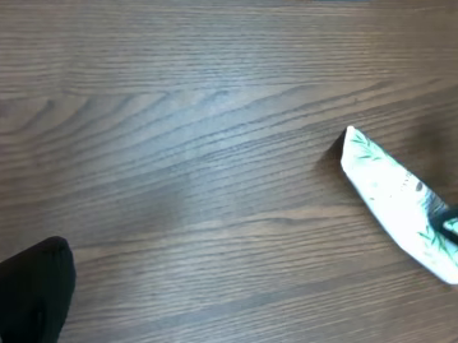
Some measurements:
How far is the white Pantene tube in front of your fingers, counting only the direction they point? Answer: That'd be 25 centimeters.
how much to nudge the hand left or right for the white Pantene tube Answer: Roughly 11 centimeters right.
